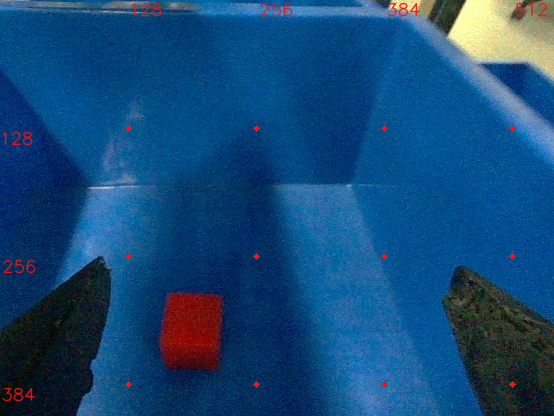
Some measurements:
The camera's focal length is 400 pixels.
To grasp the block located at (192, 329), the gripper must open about 38 mm.
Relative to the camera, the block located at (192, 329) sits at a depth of 248 mm.
